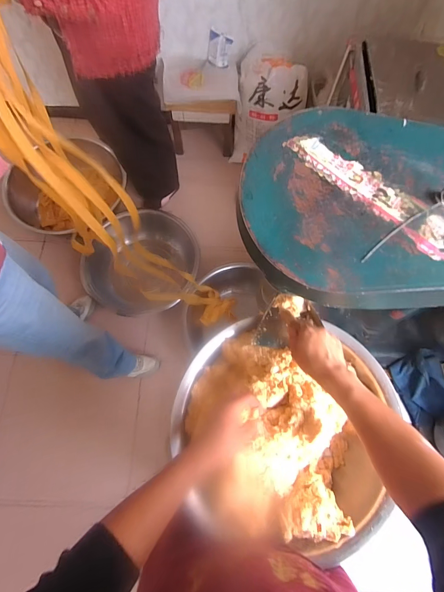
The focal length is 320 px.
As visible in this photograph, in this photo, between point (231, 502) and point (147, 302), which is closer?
point (231, 502)

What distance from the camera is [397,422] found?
16.75 inches

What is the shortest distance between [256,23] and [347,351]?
5.295ft

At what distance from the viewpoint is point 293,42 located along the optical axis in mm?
1511

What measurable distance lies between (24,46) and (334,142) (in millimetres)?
1931

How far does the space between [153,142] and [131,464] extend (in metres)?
1.442

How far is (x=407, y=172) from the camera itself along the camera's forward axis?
437mm

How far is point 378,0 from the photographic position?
132.1 centimetres

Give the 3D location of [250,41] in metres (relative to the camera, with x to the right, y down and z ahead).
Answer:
(0.148, -1.278, 1.555)

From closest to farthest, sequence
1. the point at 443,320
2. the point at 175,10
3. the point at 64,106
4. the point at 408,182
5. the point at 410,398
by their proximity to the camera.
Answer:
the point at 408,182 < the point at 443,320 < the point at 410,398 < the point at 175,10 < the point at 64,106

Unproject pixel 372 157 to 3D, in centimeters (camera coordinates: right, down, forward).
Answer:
(21.7, -19.9, 44.4)

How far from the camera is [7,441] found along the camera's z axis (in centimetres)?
144.5

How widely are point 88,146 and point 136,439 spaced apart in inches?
55.98

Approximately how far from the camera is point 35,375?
1529 millimetres

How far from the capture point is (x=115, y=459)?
143.2 centimetres

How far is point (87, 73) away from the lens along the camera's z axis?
1.029 m

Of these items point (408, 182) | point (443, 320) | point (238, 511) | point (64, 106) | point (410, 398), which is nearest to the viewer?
point (408, 182)

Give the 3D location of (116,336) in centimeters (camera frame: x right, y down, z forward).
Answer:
(-52.9, 20.2, 161.4)

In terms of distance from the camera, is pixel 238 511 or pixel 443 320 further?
pixel 443 320

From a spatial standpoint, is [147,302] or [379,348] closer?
[379,348]

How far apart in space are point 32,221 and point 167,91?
101.7 centimetres

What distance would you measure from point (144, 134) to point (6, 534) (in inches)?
69.35

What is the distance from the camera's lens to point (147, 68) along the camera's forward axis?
1080mm
